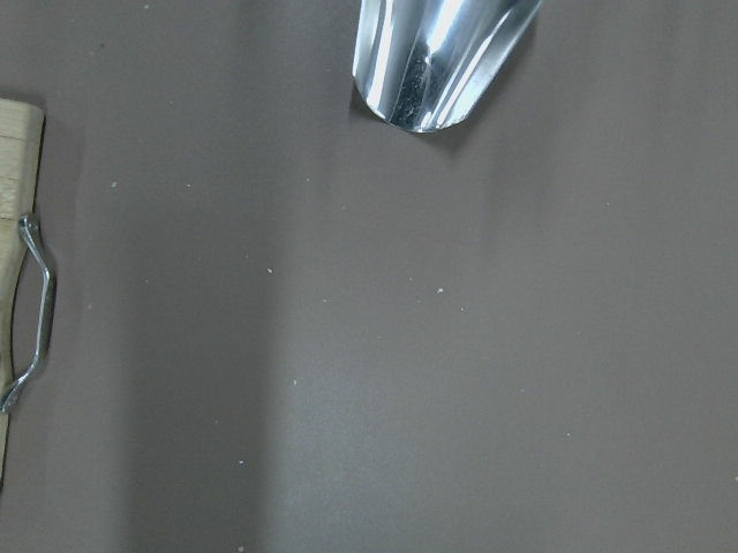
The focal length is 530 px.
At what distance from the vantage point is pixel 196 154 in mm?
313

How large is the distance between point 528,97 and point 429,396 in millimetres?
190

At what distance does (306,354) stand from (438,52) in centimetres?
18.9

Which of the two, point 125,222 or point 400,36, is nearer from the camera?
point 400,36

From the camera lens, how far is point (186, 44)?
0.308 meters

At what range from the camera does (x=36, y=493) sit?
328 mm

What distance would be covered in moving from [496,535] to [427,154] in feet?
0.794

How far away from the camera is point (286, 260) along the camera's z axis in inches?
12.60

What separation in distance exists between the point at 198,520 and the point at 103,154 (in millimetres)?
230

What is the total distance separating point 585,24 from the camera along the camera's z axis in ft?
1.025

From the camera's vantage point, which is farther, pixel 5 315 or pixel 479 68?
pixel 5 315

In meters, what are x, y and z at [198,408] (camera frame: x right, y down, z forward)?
(-0.105, 0.082, 0.326)

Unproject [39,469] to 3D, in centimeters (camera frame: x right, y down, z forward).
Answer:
(-20.4, 12.0, 32.7)

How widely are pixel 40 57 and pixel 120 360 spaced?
0.599 ft

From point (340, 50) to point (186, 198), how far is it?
0.126 meters

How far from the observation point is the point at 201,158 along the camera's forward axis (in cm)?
31.4

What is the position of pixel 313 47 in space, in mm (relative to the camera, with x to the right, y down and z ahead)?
(-33, -132, 310)

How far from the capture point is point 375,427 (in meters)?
0.330

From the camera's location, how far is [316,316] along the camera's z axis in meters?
0.323

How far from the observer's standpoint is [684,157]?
32.1 cm

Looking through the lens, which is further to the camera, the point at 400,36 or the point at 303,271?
the point at 303,271
